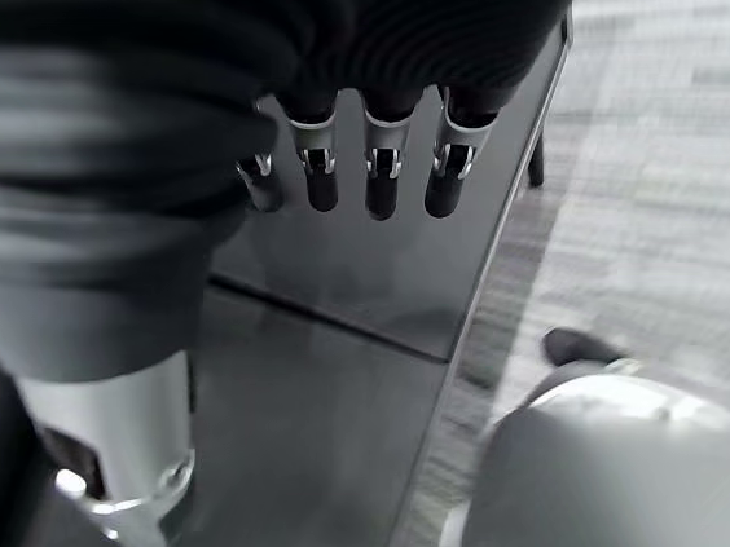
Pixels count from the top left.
which nearer the surface at (669, 175) vs the surface at (198, 517): the surface at (198, 517)
lens-to-surface at (434, 74) distance: 82 mm
lens-to-surface at (580, 18) distance: 696 mm
the surface at (592, 228) depth from viewpoint: 593 mm
the surface at (709, 267) distance from the surface at (198, 517): 613 mm
less depth (the surface at (38, 378) vs the surface at (709, 267)): the surface at (38, 378)
range the surface at (669, 175) to the surface at (580, 18): 311 mm
